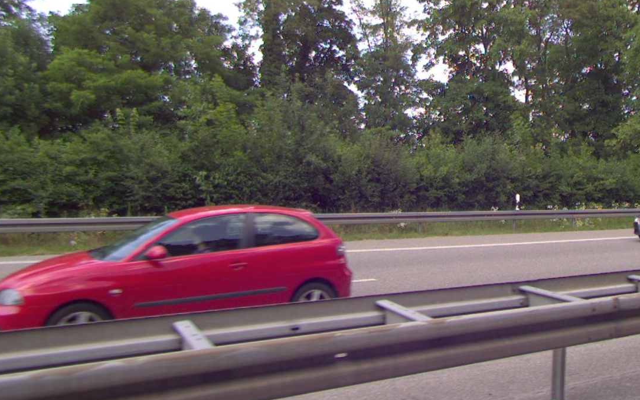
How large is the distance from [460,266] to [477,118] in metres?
34.0

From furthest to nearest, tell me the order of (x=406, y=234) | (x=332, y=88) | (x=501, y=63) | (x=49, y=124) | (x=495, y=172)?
(x=501, y=63)
(x=332, y=88)
(x=49, y=124)
(x=495, y=172)
(x=406, y=234)

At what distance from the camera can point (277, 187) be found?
61.4 feet

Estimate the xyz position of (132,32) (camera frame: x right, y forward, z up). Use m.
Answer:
(-9.80, 32.43, 8.58)

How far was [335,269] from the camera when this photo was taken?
281 inches

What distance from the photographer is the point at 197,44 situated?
1345 inches

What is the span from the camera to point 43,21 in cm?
3173

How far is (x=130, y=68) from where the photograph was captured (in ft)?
98.9

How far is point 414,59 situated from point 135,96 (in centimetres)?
2620

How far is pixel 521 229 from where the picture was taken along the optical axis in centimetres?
1924

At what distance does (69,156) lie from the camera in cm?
1681

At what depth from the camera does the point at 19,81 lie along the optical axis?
2855 cm

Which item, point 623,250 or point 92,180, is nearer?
point 623,250

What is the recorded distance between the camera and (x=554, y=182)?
2337cm

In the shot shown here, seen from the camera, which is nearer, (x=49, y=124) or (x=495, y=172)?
(x=495, y=172)

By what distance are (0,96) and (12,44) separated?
4.95 m

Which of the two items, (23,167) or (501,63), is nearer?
(23,167)

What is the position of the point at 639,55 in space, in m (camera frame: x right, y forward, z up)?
(18.12, 30.62, 7.87)

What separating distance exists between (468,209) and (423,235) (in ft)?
40.5

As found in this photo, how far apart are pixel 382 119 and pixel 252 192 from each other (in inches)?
929

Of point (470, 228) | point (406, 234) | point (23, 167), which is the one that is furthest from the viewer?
point (470, 228)

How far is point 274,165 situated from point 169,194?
327cm

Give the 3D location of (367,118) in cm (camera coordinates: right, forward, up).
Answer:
(339, 4048, 547)
